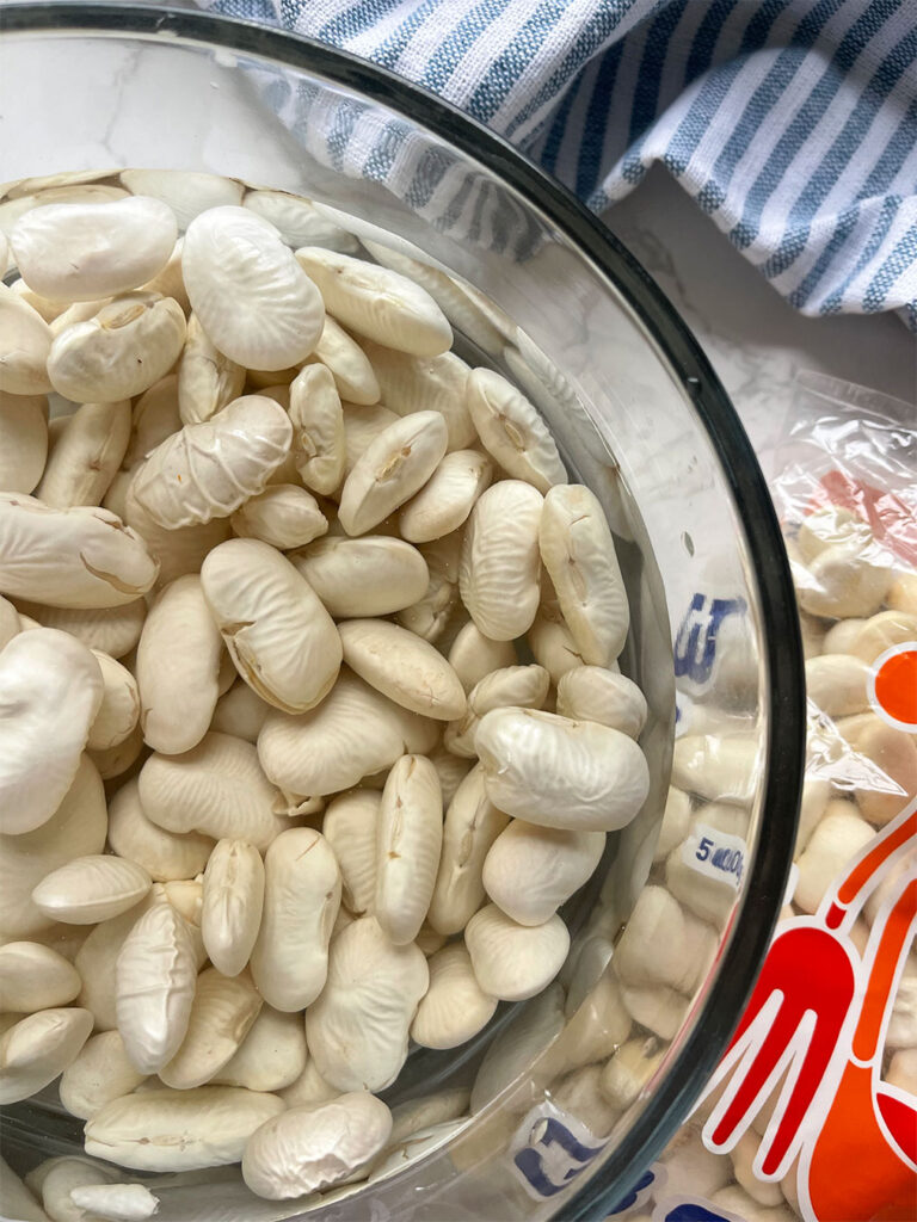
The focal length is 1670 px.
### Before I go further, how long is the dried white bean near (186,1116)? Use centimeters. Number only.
2.6

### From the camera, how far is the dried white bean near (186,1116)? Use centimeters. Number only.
22.0

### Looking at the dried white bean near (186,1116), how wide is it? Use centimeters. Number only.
1.0

